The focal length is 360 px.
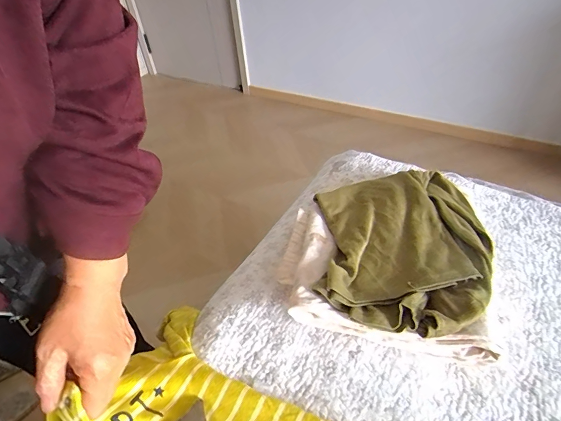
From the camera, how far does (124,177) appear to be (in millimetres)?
324

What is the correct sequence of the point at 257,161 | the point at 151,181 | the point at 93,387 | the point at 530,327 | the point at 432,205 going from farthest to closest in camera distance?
the point at 257,161, the point at 432,205, the point at 530,327, the point at 151,181, the point at 93,387

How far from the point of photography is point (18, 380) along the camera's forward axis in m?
1.041

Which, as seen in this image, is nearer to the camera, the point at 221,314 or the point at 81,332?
the point at 81,332

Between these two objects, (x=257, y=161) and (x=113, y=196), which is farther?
(x=257, y=161)

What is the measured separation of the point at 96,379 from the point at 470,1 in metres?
1.012

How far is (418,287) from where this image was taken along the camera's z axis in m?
0.377

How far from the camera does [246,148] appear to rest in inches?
76.24

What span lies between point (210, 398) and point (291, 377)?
86 millimetres

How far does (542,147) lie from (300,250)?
203.2cm

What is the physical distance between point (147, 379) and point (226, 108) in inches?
78.04

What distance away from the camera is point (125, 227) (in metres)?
0.333

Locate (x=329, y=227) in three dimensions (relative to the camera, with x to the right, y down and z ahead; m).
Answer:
(0.068, 0.024, 0.495)

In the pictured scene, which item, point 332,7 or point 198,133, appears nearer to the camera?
point 332,7

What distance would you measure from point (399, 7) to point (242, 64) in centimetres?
128.4

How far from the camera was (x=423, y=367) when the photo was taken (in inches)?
14.92

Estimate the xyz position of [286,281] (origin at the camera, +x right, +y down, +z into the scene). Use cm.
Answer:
(0.7, 8.7, 43.8)

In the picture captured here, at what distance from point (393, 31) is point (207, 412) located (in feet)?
4.353

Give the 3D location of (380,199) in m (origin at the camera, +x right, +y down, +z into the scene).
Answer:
(0.144, -0.016, 0.516)

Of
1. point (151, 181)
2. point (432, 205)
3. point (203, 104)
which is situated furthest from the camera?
point (203, 104)

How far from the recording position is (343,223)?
48.1cm

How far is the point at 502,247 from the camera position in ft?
1.614

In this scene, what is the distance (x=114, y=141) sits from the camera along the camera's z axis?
0.953 feet
